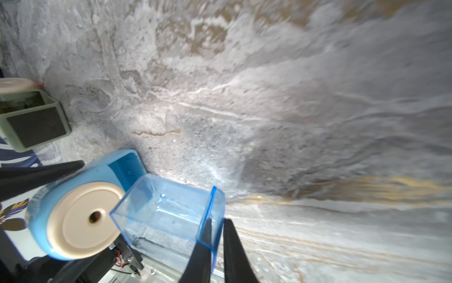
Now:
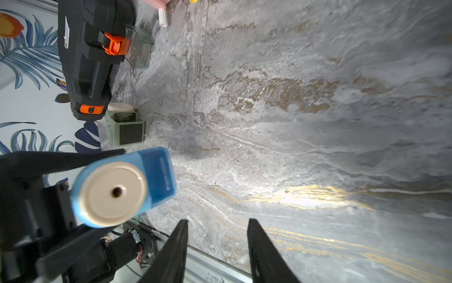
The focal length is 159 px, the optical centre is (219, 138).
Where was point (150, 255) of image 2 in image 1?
[130, 260]
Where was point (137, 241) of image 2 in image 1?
[112, 248]
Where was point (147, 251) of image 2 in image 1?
[126, 256]
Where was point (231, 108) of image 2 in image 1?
[184, 50]
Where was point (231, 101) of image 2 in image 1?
[180, 34]
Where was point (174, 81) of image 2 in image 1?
[69, 16]
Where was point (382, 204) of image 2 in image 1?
out of view
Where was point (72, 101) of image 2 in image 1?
out of view
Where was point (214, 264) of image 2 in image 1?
hidden
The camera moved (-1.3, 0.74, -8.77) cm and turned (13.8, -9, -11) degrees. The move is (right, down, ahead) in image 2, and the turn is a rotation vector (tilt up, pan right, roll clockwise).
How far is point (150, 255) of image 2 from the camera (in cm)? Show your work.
In image 1: (130, 260)
Lens distortion: small, but non-square pixels can throw off triangulation
Depth ≈ 35.8 cm
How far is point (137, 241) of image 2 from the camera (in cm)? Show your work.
In image 1: (112, 248)
Lens distortion: small, but non-square pixels can throw off triangulation
Depth ≈ 39.0 cm
